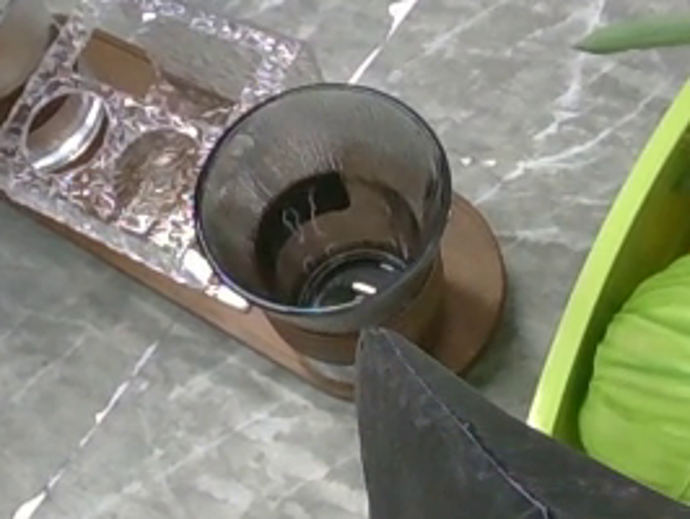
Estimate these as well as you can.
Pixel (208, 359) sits 46 cm from the camera.
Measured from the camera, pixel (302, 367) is 42 cm away.
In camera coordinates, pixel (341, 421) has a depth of 44 cm.
